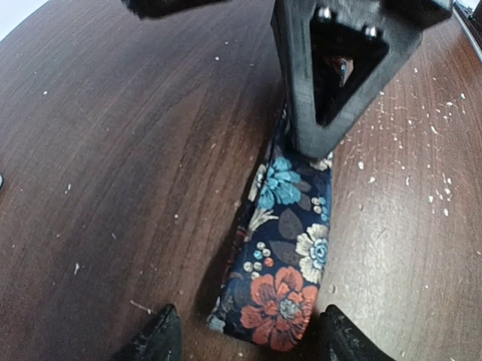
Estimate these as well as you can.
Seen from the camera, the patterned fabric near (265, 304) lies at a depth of 8 cm.
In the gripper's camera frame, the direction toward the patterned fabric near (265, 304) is up.
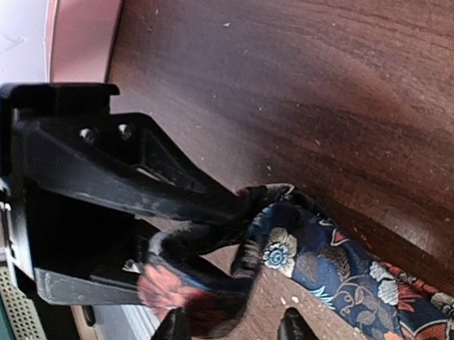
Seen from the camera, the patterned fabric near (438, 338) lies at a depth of 8 cm.
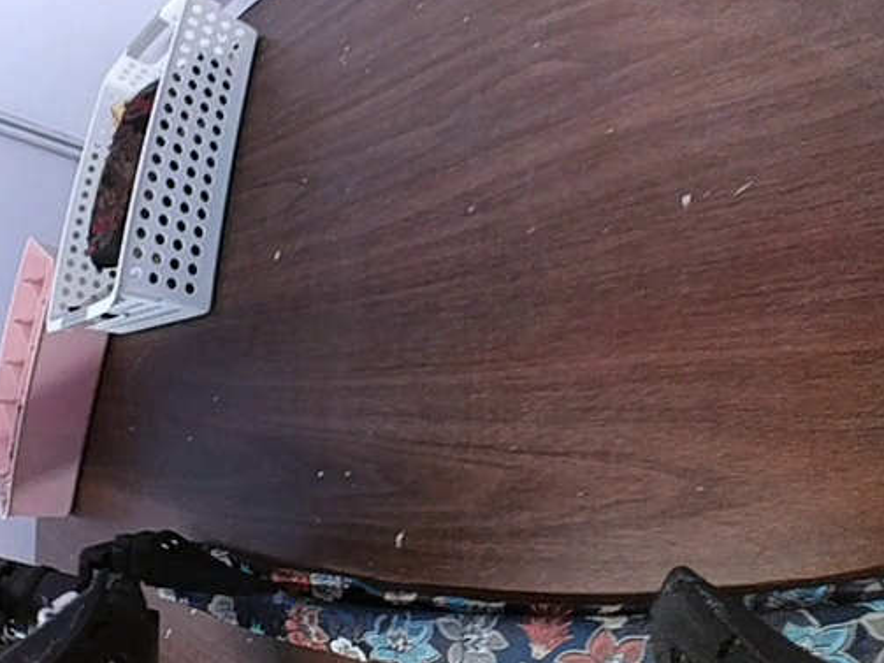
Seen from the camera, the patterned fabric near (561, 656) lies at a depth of 18 cm.
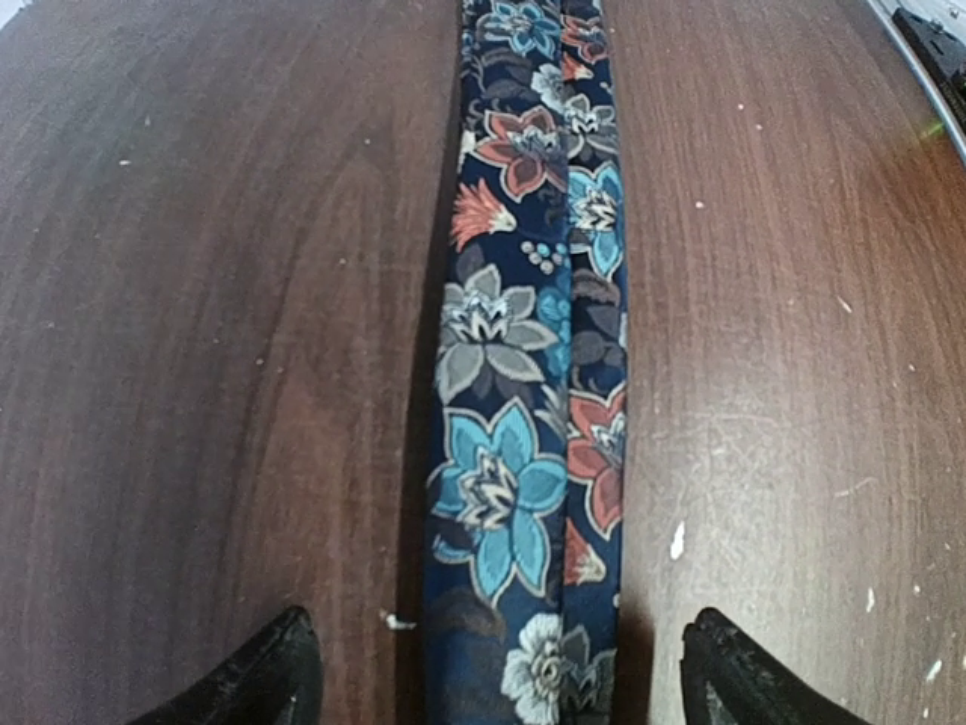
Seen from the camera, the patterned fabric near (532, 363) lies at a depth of 11 cm.
